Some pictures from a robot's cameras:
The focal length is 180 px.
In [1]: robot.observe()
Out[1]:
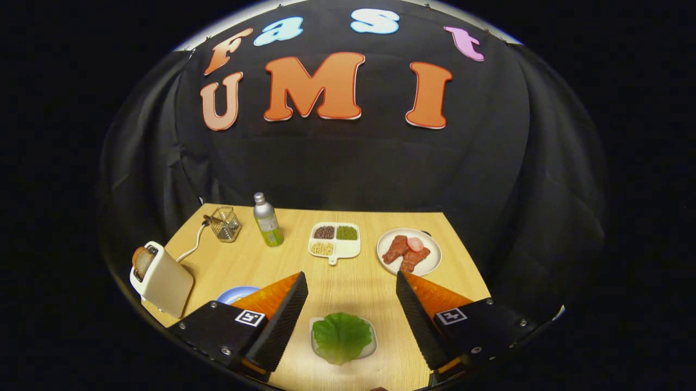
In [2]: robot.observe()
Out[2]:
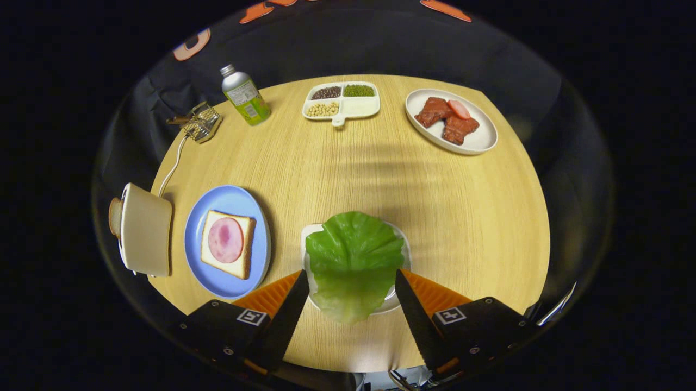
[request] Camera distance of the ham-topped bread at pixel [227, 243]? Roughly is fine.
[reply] 217 mm.
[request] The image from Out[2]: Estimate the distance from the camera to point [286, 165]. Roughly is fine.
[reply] 288 mm.
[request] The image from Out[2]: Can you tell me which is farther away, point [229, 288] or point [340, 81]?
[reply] Point [340, 81].
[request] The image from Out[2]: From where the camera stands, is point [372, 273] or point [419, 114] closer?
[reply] Point [372, 273].
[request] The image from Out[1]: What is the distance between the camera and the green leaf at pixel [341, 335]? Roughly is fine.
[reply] 261 mm.
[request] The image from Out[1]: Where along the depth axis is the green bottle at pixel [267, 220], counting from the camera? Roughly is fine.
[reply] 457 mm.
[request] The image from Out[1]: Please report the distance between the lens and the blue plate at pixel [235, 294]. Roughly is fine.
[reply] 315 mm.
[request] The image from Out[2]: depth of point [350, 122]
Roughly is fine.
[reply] 309 mm.
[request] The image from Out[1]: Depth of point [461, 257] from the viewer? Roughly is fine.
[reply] 474 mm.
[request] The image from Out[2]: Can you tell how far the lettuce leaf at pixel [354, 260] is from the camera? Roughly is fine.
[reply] 201 mm.
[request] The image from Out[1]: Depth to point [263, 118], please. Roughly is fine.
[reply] 536 mm.
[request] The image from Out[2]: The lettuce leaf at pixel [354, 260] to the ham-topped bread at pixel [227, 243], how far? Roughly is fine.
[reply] 194 mm.
